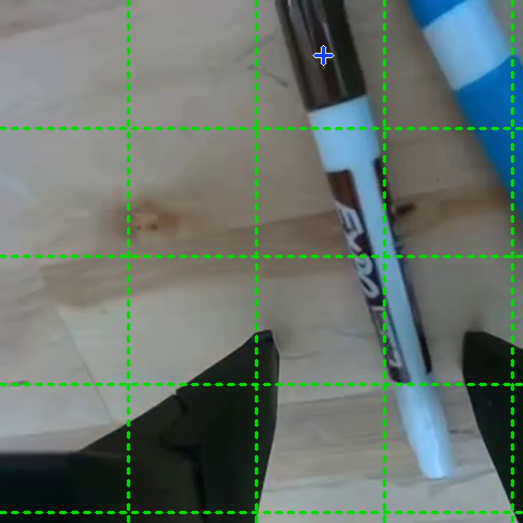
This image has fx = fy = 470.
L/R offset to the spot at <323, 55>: Left: 1.0 cm.
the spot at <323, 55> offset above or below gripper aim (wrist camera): Up: 6.2 cm.
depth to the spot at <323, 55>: 7.8 cm.
